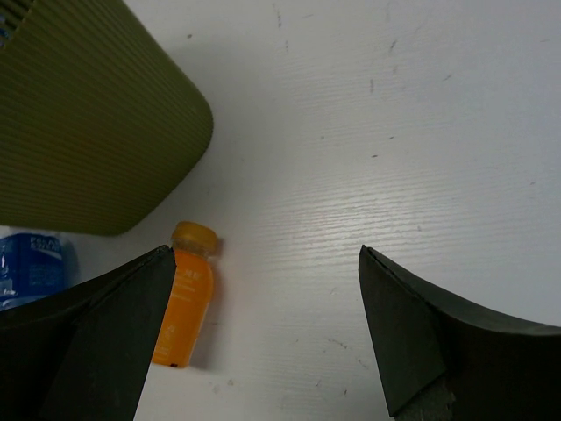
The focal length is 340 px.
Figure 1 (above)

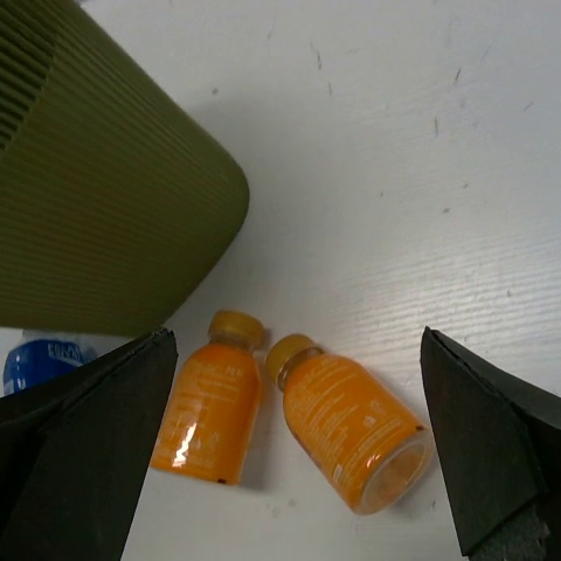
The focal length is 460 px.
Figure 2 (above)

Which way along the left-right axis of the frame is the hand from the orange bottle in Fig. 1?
Right
